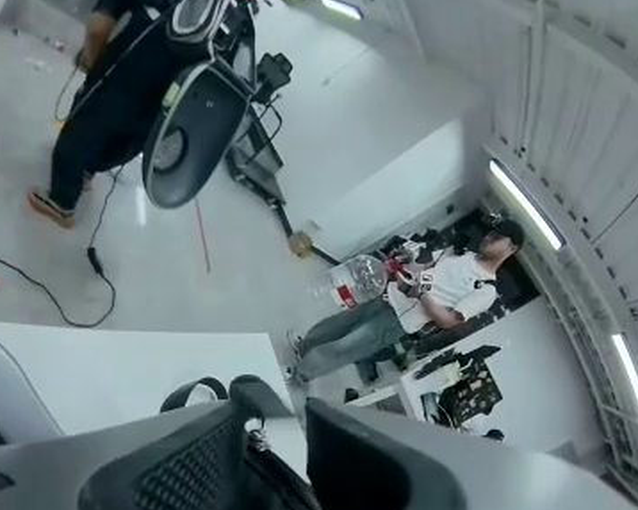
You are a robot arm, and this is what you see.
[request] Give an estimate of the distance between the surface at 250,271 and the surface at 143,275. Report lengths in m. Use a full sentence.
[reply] The distance from the surface at 250,271 to the surface at 143,275 is 0.98 meters.
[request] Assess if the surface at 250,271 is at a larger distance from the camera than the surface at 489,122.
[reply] Nope.
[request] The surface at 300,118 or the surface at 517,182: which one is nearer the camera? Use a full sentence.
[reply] Weighing the surface at 300,118 against the surface at 517,182 for camera distance, the nearer is the surface at 517,182.
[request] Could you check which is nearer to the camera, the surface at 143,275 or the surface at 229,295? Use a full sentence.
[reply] Depth-wise, of the surface at 143,275 and the surface at 229,295, the nearer is the surface at 143,275.
